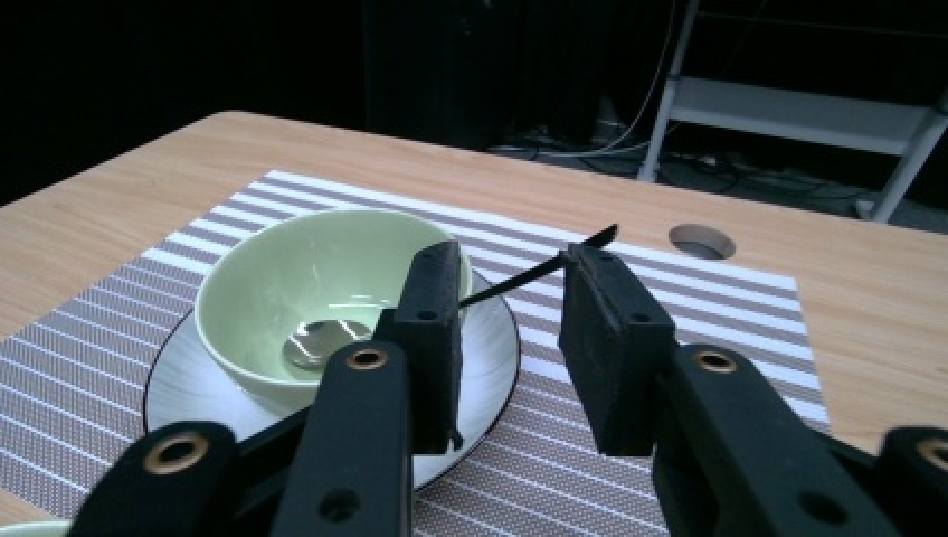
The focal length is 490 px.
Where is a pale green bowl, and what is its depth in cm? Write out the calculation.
Pixel: (318, 269)
Endpoints: (258, 233), (355, 319)
Size in pixels = sqrt((355 - 258)^2 + (319 - 233)^2) = 130 px
Physical size ≈ 6.9 cm
Distance from the camera = focal length * physical size / size in pixels = 490 * 6.9 / 130 = 26.0 cm
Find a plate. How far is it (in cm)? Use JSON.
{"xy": [193, 394], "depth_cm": 23.7}
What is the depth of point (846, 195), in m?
1.75
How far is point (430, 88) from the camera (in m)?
1.47
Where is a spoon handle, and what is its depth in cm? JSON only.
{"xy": [524, 276], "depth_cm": 18.5}
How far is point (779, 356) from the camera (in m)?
0.28
